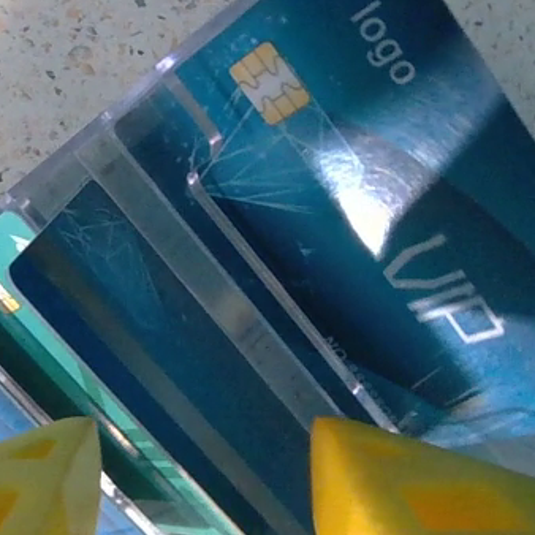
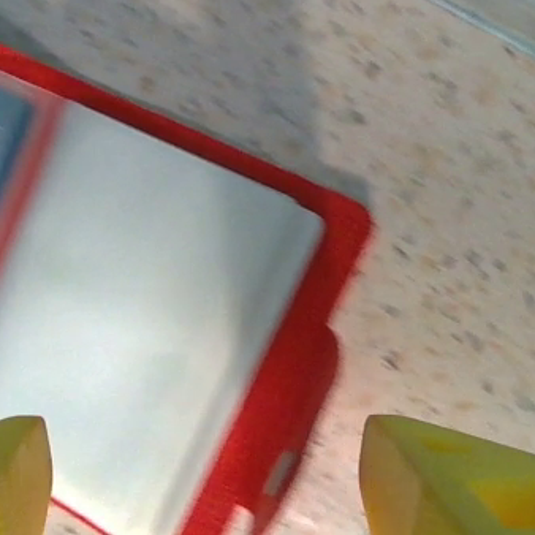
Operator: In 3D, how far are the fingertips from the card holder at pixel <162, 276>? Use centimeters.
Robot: 7.2 cm, roughly.
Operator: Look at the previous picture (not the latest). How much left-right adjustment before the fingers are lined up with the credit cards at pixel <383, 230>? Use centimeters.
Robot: Should be 2.8 cm to the right.
